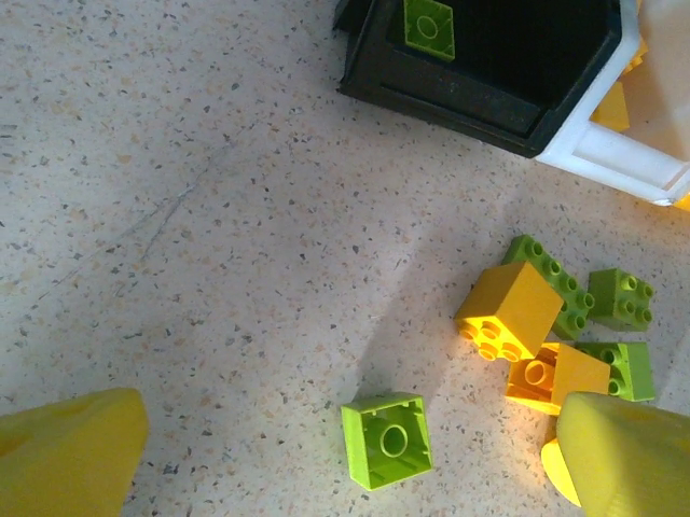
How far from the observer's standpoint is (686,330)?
30.7cm

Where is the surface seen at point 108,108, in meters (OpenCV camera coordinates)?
(-0.099, -0.063, 0.174)

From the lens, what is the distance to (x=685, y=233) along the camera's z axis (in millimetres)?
329

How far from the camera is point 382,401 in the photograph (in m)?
0.183

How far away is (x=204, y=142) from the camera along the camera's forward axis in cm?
18.8

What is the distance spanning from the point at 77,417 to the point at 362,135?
18.5cm

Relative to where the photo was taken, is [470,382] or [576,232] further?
[576,232]

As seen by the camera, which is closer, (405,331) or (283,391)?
(283,391)

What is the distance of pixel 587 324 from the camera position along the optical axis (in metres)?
0.266

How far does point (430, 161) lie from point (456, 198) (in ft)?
0.086

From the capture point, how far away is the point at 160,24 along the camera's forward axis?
189mm

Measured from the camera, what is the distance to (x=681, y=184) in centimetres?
26.5

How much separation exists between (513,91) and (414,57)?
0.059 metres

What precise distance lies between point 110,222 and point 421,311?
14.9cm

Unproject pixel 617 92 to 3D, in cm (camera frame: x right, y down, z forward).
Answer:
(17.4, -10.6, 26.5)

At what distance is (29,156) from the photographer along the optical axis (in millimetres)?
160

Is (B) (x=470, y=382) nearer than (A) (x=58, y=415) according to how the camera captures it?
No
